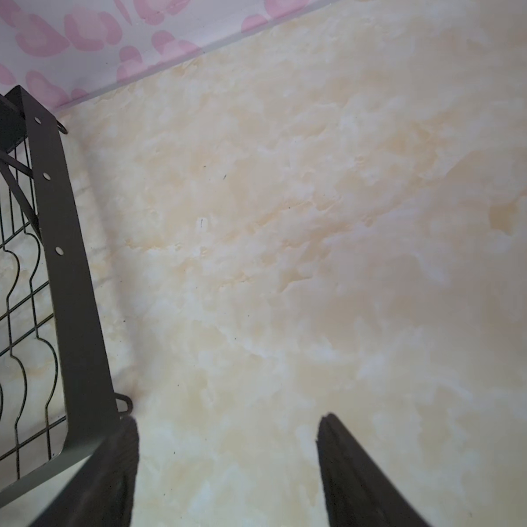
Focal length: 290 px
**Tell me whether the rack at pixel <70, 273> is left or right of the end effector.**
From what I can see, left.

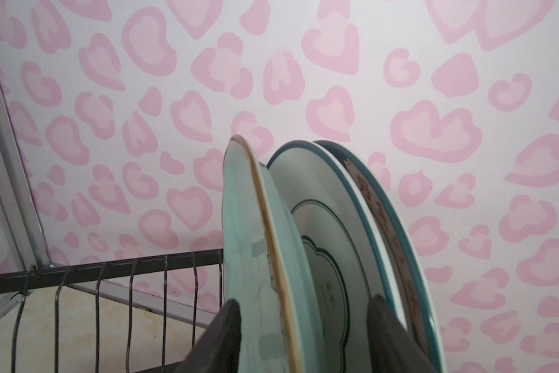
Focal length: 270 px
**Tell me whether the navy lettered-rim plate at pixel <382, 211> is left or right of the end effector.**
From what I can see, right.

